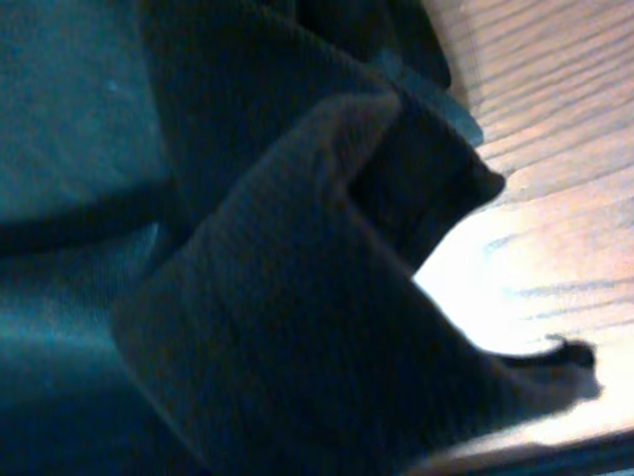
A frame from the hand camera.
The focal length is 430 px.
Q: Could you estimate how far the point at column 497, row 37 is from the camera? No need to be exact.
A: about 13cm
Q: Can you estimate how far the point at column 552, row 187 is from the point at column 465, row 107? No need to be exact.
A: about 5cm
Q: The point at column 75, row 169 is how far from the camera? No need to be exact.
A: about 15cm
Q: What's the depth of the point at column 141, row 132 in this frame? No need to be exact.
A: about 14cm
